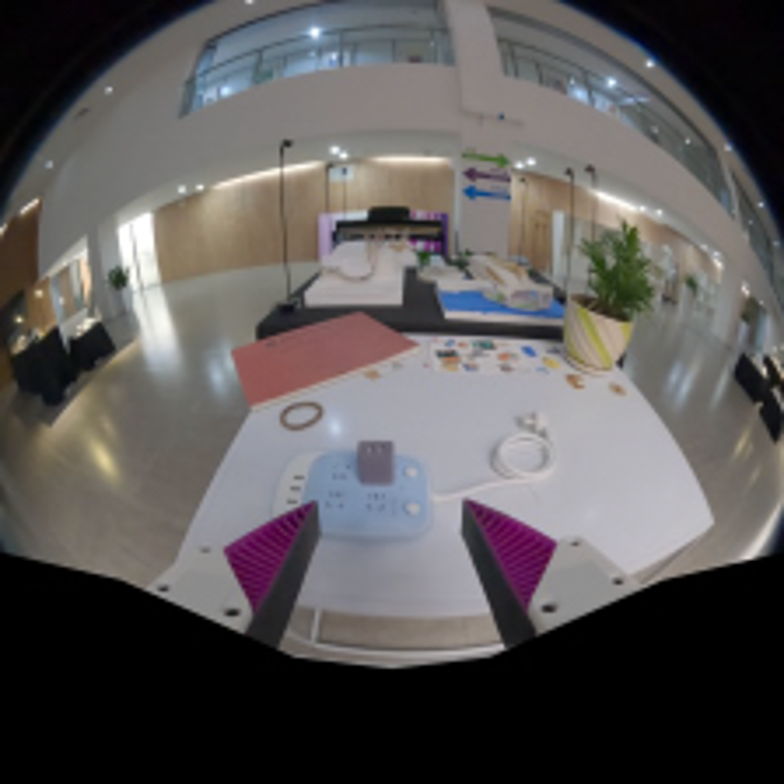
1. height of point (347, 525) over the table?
It's 2.9 centimeters up.
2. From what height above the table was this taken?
The camera is at 31.4 centimeters.
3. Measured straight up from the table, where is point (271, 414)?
Its height is 0.0 centimeters.
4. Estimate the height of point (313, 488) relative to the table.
Its height is 3.1 centimeters.
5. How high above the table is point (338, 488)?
Its height is 3.2 centimeters.
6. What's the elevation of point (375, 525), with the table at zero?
It's 2.8 centimeters up.
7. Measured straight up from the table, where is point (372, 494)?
Its height is 3.1 centimeters.
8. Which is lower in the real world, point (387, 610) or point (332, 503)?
Point (387, 610) is lower.
